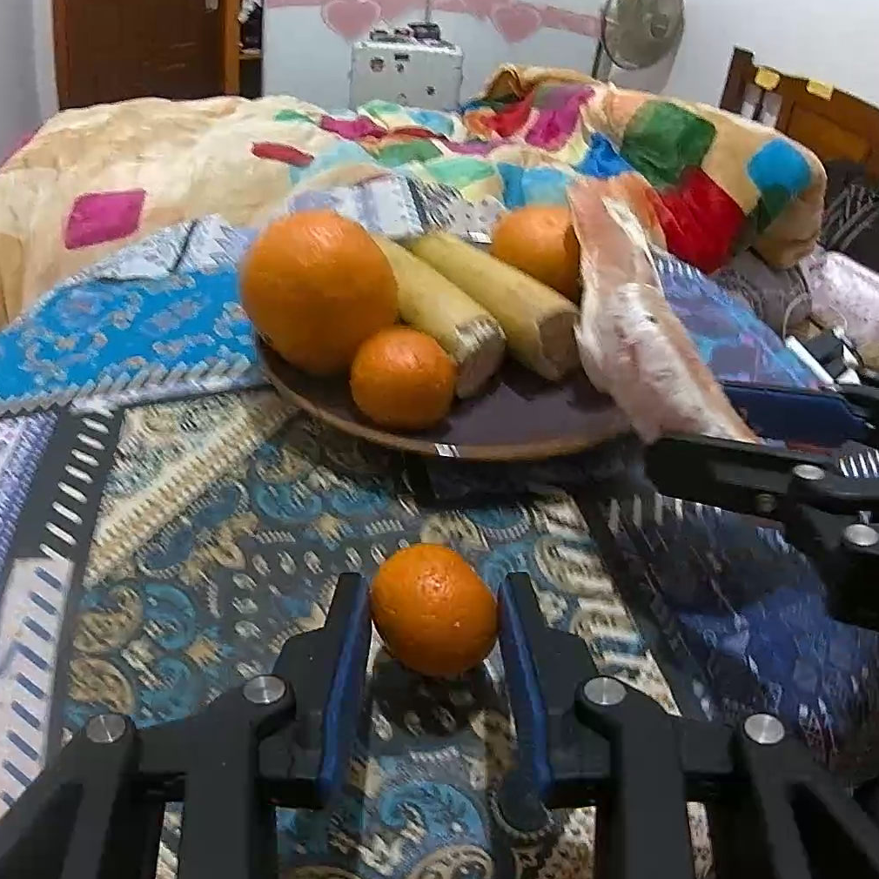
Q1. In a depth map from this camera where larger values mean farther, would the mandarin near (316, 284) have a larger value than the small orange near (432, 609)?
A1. yes

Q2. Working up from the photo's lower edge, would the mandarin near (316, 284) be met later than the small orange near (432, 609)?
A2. yes

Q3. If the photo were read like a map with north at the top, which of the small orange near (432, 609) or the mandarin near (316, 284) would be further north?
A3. the mandarin

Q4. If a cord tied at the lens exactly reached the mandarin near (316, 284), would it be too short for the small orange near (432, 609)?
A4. no

